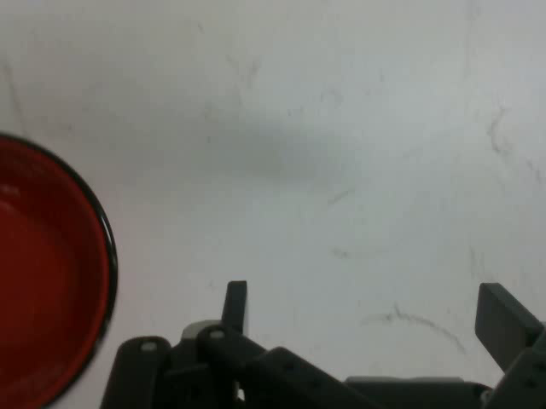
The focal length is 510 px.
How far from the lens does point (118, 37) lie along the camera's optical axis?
0.336m

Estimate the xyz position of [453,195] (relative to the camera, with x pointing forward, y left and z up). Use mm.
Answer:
(339, -118, 5)

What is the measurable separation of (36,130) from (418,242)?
0.253 metres

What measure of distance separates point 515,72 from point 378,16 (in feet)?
0.325

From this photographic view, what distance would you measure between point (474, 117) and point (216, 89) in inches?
6.76

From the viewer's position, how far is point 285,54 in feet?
1.121

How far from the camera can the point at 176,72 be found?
336 millimetres

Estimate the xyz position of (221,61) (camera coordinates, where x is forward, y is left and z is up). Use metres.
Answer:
(0.339, 0.034, 0.093)

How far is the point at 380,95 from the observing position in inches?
13.49

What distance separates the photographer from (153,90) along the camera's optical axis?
13.17 inches

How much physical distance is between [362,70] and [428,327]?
17.3 centimetres

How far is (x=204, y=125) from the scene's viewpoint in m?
0.335

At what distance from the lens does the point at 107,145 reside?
0.330 metres

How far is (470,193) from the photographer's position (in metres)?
0.340

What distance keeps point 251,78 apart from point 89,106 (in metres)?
0.105

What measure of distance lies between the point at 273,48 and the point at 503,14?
15.8cm

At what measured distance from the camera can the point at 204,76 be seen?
0.337 meters

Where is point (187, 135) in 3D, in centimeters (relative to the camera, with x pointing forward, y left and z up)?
(33.4, 5.6, 4.5)
